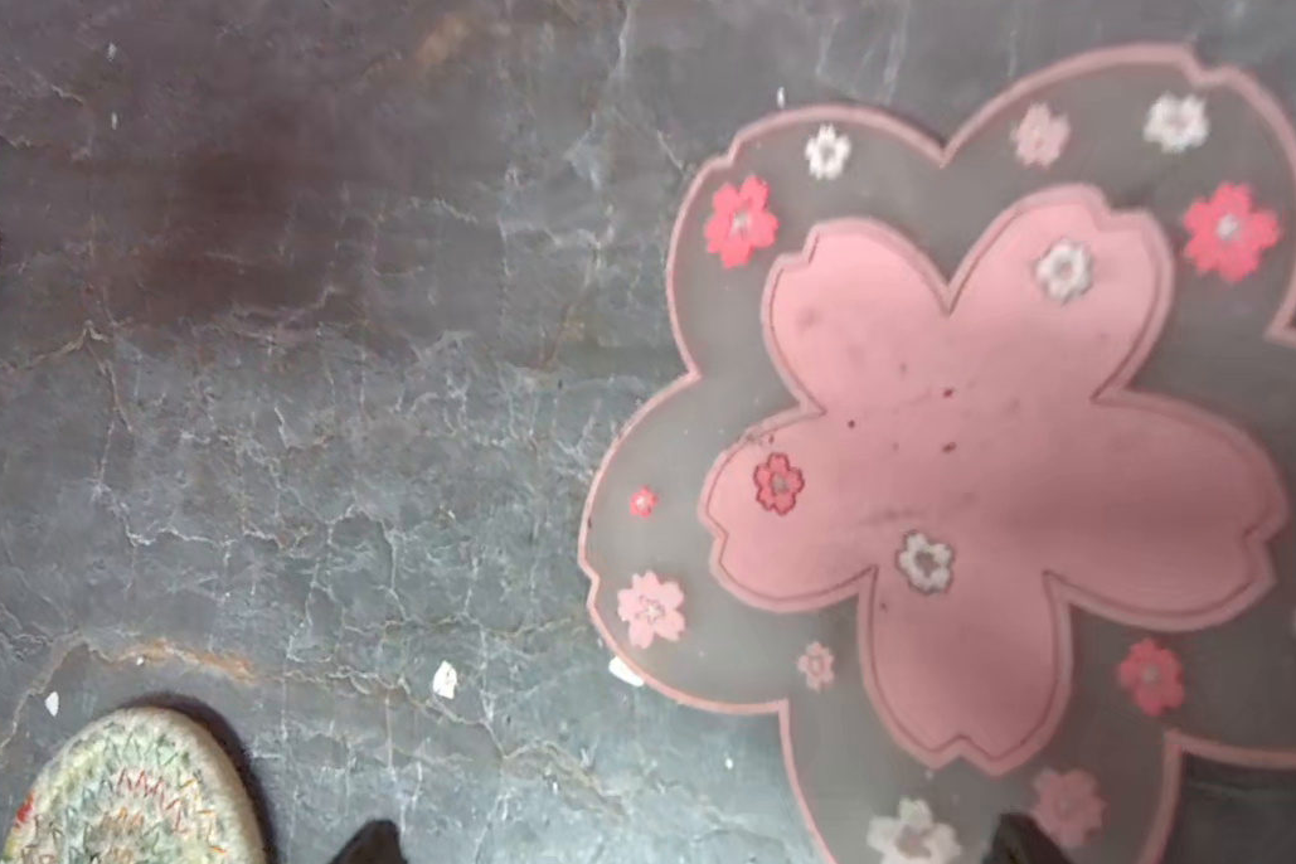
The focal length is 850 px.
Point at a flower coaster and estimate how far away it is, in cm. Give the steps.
Pixel: (1020, 514)
Opposite edges: (647, 681), (1294, 314)
Span in pixels = sqrt((1294 - 647)**2 + (681 - 314)**2) = 744 px
Actual span ~ 13.3 cm
Depth = focal length * actual span / span in pixels = 850 * 13.3 / 744 = 15.2 cm
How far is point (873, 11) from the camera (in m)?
0.185
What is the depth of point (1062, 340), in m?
0.156
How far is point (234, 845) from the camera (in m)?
0.202
